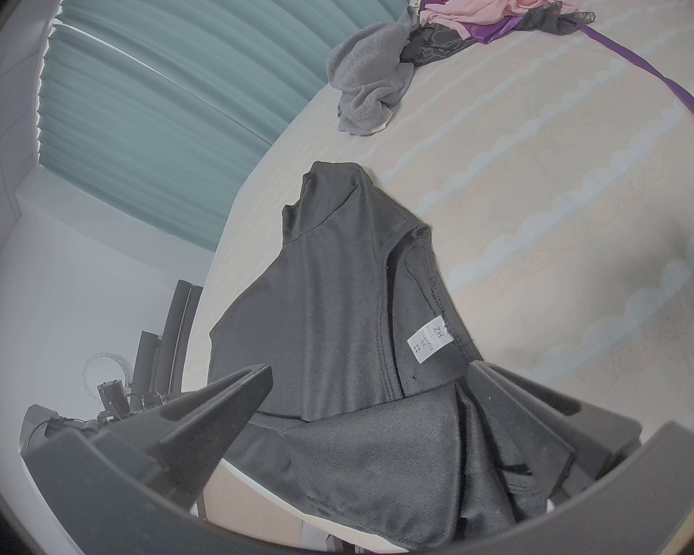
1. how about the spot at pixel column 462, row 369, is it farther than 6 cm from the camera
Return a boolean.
True
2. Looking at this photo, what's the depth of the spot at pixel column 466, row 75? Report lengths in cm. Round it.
About 19 cm from the camera.
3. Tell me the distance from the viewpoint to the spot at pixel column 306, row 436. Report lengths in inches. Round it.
Its depth is about 6 in.
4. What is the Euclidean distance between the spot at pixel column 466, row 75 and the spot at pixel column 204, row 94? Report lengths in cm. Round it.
They're about 173 cm apart.
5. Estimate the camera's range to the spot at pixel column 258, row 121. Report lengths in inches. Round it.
About 51 in.
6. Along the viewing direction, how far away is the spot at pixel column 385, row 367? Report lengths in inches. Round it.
It's 6 in away.
